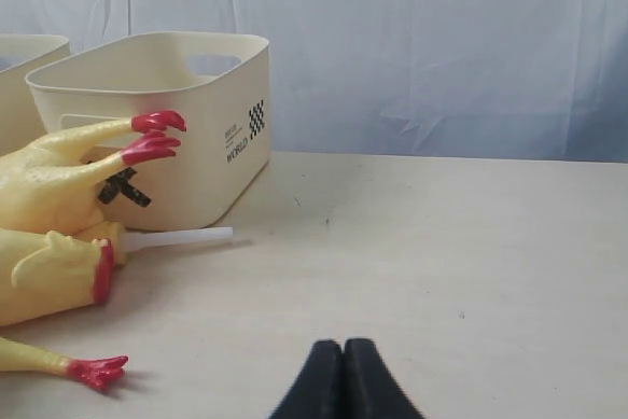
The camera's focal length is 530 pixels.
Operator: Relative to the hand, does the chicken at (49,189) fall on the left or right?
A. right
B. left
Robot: B. left
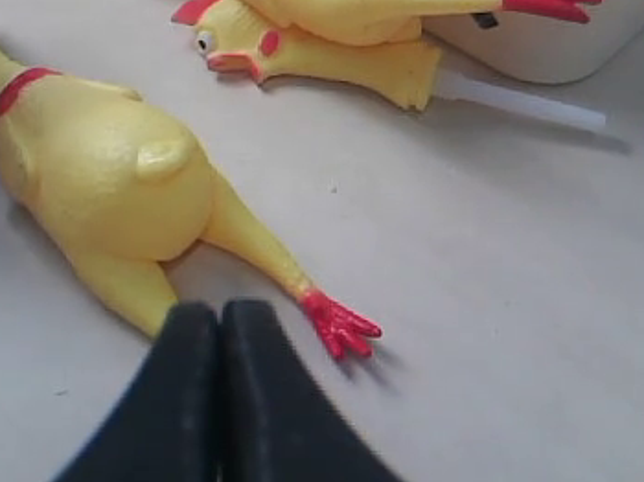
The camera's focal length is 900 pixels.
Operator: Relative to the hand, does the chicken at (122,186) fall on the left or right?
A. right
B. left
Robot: B. left
